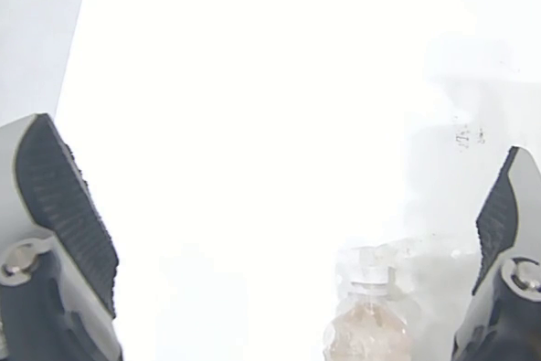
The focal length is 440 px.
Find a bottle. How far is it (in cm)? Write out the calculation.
Pixel: (368, 342)
Opposite edges: (326, 336), (410, 337)
Size in pixels = sqrt((410 - 326)^2 + (337 - 336)^2) = 84 px
Real size: about 6.2 cm
Depth = focal length * real size / size in pixels = 440 * 6.2 / 84 = 32.5 cm
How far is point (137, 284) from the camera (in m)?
0.397
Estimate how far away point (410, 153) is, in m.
0.380
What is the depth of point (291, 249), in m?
0.379
